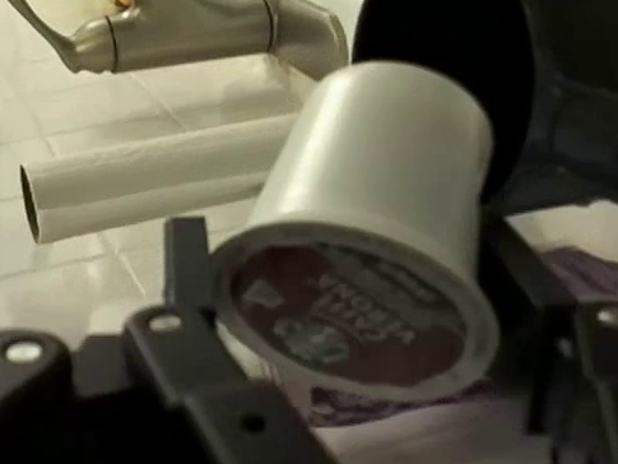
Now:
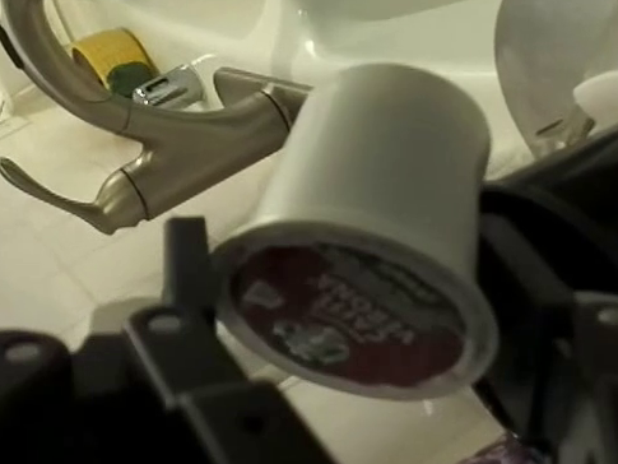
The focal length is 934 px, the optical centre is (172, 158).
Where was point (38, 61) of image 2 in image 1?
out of view
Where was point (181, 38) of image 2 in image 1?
out of view
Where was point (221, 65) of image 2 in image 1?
out of view
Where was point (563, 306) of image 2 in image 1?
on the gripper
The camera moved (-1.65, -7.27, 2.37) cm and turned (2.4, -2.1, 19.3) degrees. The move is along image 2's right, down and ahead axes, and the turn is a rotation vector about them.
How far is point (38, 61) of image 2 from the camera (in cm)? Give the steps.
Same point in image 1: out of view, so can't triangulate
Depth by eye ≈ 67.3 cm
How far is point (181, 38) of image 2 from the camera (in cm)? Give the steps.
Same point in image 1: out of view, so can't triangulate
Depth by eye ≈ 96.5 cm
